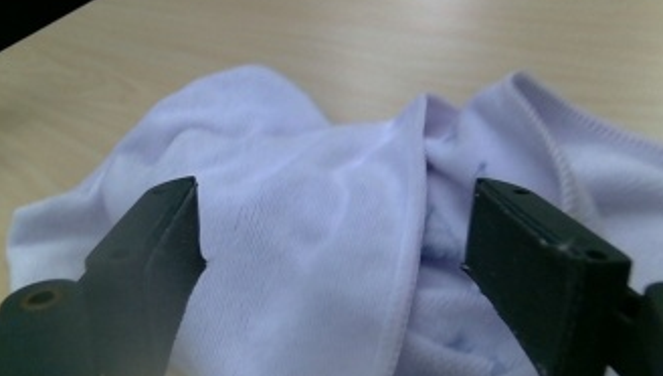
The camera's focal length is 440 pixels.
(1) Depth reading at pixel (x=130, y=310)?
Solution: Close to 6.6 centimetres.
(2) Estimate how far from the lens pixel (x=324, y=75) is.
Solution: Depth: 33.5 centimetres.
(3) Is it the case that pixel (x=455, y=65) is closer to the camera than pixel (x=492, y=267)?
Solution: no
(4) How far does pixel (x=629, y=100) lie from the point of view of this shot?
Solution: I'd say 26.0 centimetres.
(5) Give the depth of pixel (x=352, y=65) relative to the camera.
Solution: 33.6 centimetres, roughly.
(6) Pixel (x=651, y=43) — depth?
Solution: Looks like 29.1 centimetres.
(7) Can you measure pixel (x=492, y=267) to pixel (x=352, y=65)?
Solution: Around 26.9 centimetres.
